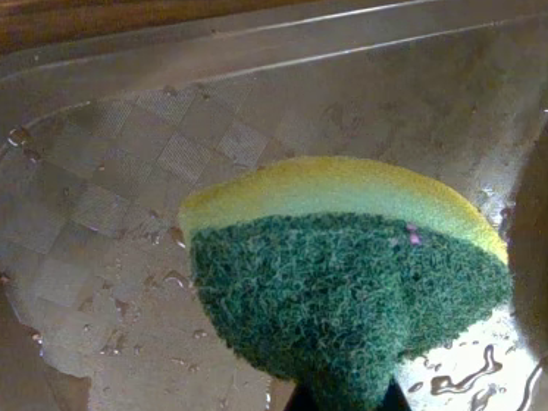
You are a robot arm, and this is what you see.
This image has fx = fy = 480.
depth from camera for pixel (77, 195)
15 cm
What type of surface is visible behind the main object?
A wet, shiny metal surface
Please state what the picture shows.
The picture shows a green and yellow scouring sponge, pinched at the bottom edge of the view, above a wet metal surface.
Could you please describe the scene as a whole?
A sponge with a dark green scouring side and a yellow side is held at the bottom of the view, and it bears a small pink spot. Behind it is a shiny metal surface with a faint checkered texture, scattered with water droplets. A strip of brown, wood-like material runs along the top left edge.
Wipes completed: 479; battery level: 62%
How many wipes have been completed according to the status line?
A total of 479 wipes have been completed.
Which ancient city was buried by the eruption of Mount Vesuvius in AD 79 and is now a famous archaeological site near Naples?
The city was Pompeii.
